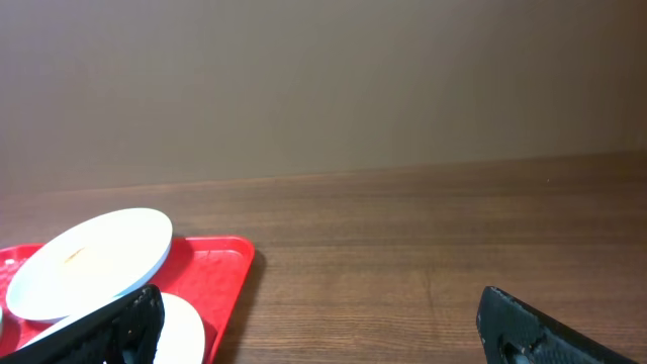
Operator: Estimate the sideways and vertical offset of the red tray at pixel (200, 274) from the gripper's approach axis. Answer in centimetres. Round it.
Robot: You'd move 14cm left and 19cm down.
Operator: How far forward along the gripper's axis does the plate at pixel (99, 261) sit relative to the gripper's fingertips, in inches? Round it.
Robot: Estimated 11in.
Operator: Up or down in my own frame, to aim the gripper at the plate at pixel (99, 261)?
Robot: It's down in the gripper's frame.
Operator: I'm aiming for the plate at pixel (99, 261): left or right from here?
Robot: Left, as far as I can tell.
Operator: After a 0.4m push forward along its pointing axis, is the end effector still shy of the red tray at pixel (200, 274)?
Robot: No.
